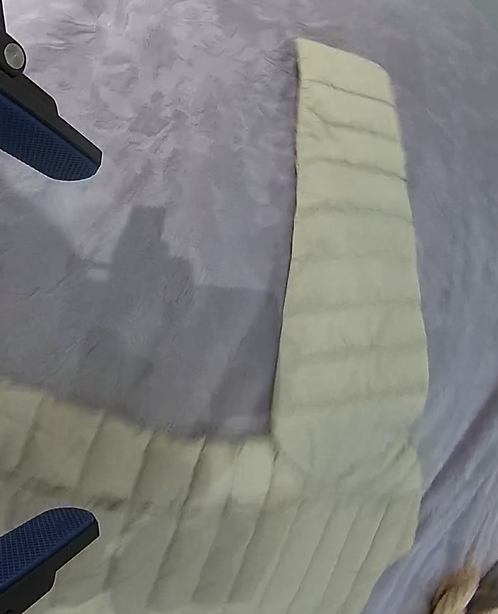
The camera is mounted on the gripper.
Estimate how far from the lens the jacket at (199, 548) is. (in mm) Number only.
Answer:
264
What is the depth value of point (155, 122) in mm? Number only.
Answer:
249
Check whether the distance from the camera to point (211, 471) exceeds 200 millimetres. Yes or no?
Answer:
yes
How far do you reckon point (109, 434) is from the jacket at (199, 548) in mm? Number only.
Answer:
125
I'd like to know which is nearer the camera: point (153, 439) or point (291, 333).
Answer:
point (153, 439)
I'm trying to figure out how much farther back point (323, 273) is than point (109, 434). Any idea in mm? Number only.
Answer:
88
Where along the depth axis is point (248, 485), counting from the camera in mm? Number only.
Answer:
287
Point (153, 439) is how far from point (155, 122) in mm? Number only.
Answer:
218
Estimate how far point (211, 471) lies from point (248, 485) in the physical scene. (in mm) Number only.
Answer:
41
